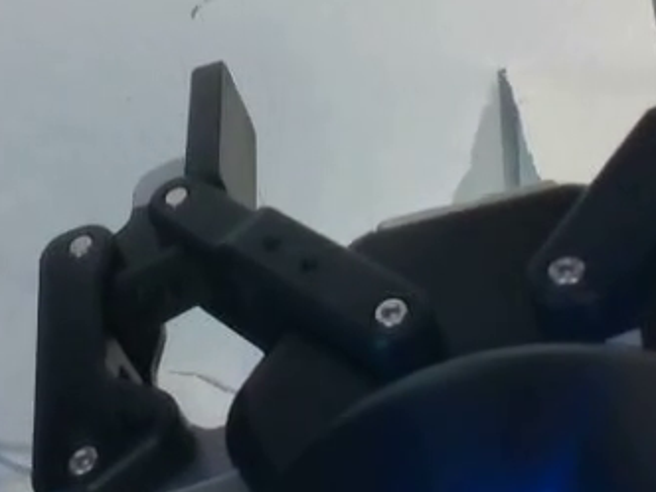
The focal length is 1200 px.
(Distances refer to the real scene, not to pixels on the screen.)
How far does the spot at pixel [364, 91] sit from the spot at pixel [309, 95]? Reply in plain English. The Euclidean distance from the spot at pixel [309, 95] to the spot at pixel [364, 91] measures 2.9 centimeters.
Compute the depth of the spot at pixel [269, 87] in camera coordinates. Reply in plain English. Measured from the camera, the spot at pixel [269, 87] is 61.8 centimeters away.
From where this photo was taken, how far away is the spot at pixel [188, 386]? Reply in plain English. From the lens, the spot at pixel [188, 386] is about 77.9 centimeters away.
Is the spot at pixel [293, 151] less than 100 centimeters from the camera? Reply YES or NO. YES
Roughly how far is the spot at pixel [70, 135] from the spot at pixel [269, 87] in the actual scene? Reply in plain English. The straight-line distance between the spot at pixel [70, 135] and the spot at pixel [269, 87] is 11.5 centimeters.
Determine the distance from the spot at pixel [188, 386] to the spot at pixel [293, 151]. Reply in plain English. From the spot at pixel [188, 386] to the spot at pixel [293, 151] it is 20.7 centimeters.
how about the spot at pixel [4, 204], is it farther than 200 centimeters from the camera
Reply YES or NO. NO
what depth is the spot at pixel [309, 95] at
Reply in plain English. The spot at pixel [309, 95] sits 62.1 centimeters from the camera.
